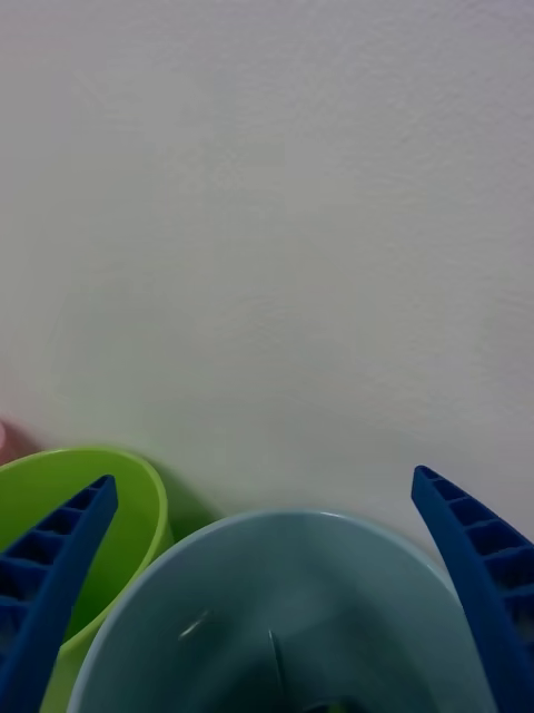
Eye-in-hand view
Question: Need depth of the spot at pixel (154, 478) from the camera.
A) 59.2 centimetres
B) 13.1 centimetres
C) 27.8 centimetres
D) 6.1 centimetres
Answer: C

Question: What distance separates the light blue bin at (289, 602) from the camera?
A) 25.4 centimetres
B) 17.0 centimetres
C) 11.4 centimetres
D) 37.8 centimetres
Answer: A

Question: closest to cam between the spot at pixel (119, 3) and the spot at pixel (31, 107)?
A) the spot at pixel (119, 3)
B) the spot at pixel (31, 107)
Answer: A

Question: So how far is the light blue bin at (289, 602) from the spot at pixel (31, 107)?
A) 30.3 centimetres
B) 59.1 centimetres
C) 115.4 centimetres
D) 225.3 centimetres
Answer: A

Question: How far away from the viewer does the spot at pixel (217, 178) sit?
A) 11.9 centimetres
B) 4.4 centimetres
C) 7.3 centimetres
D) 19.4 centimetres
Answer: D

